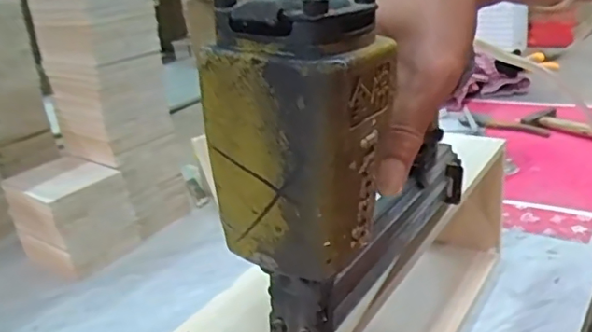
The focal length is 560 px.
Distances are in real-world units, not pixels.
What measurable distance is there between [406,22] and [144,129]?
0.475 m

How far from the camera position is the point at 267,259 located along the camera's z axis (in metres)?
0.216

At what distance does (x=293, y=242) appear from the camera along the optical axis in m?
0.205

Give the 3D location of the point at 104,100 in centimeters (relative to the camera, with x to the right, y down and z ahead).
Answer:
(-20.9, -7.2, 60.6)

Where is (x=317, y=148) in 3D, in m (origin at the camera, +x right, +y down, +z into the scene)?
(0.007, -0.006, 0.184)

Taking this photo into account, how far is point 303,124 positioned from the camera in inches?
7.17

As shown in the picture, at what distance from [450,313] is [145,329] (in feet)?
0.899

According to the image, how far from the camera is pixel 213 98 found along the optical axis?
198mm

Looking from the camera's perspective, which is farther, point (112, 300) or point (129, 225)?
point (129, 225)

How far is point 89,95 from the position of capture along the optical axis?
62.0 cm

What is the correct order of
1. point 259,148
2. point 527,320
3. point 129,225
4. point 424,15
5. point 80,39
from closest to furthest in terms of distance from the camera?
point 259,148 < point 424,15 < point 527,320 < point 80,39 < point 129,225

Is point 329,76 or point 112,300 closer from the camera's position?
point 329,76

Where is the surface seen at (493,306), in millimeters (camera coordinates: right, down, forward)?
(173, 123, 486)

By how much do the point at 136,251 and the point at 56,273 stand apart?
8.7 cm

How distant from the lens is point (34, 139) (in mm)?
745

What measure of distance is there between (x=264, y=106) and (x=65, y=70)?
52.6 centimetres

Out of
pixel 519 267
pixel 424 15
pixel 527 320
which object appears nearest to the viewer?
pixel 424 15

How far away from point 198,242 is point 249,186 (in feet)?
1.544

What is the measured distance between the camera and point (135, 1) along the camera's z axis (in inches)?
24.45

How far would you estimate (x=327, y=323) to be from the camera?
0.783ft

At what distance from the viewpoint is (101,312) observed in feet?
1.803

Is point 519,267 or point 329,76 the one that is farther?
point 519,267
